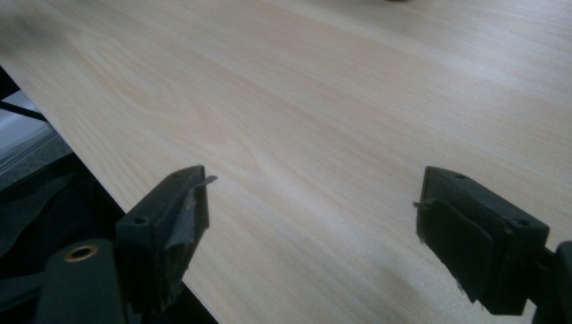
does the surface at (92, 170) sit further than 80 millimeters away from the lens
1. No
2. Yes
2

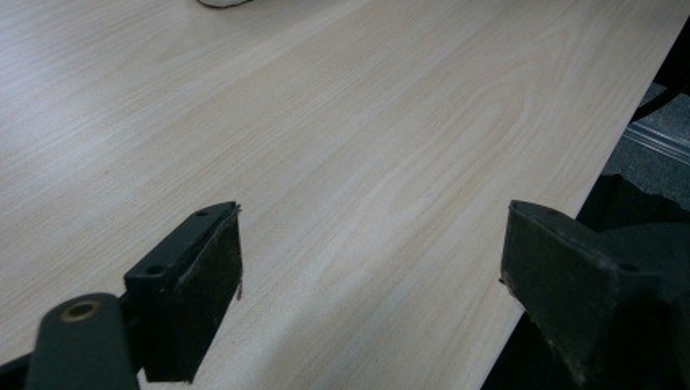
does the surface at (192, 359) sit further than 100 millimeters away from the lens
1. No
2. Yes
1

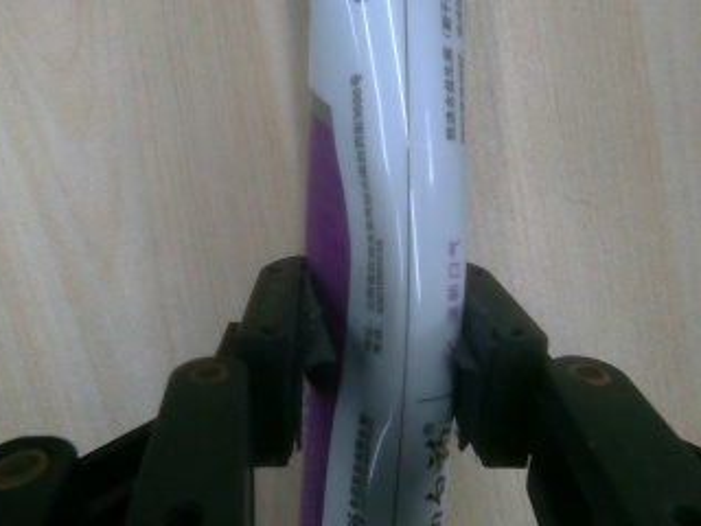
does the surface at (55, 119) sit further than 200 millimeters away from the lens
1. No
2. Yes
1

